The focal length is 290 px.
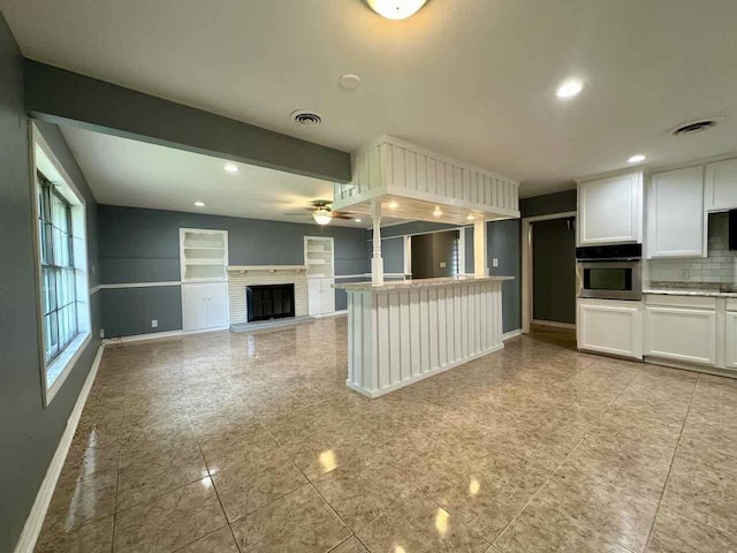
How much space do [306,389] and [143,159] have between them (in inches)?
118

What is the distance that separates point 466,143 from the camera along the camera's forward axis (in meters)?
2.77

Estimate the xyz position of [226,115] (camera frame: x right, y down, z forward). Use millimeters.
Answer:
(-1072, -1211, 2189)

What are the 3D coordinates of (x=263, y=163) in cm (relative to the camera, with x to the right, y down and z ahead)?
(-88, -95, 242)

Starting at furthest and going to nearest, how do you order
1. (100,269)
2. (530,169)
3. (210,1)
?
(100,269) → (530,169) → (210,1)

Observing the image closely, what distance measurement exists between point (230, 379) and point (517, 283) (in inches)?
185

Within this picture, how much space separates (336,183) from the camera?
3154mm

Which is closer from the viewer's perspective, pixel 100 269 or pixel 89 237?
pixel 89 237

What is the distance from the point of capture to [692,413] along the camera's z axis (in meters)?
2.36

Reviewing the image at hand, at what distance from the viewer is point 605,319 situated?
3801 millimetres

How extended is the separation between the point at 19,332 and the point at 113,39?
1.51 m

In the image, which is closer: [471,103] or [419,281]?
[471,103]

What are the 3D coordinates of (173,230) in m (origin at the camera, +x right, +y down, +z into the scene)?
(-3.90, -0.91, 5.81)

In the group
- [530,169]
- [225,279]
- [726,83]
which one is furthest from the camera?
[225,279]

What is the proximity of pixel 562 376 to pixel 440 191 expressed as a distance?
7.92 ft

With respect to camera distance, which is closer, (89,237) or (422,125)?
(422,125)

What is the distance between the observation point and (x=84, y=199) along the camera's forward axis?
354cm

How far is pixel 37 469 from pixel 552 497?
8.94 ft

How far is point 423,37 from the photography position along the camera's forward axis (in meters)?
1.44

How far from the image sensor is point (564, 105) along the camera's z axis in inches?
82.7

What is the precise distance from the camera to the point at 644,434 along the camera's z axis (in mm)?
2062

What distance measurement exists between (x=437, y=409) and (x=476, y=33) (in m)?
2.57

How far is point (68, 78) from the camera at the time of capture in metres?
1.70
